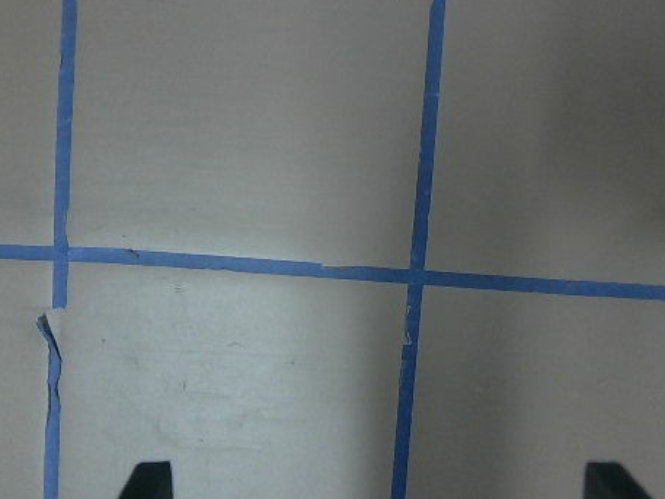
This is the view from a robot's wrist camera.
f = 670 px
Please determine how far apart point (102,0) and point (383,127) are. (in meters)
about 0.202m
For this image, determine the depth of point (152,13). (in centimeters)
about 43.8cm
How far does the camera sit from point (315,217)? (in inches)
about 17.7in
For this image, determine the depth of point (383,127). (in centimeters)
about 44.4cm
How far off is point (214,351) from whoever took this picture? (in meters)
about 0.459m
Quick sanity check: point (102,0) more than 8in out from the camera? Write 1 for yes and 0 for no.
1
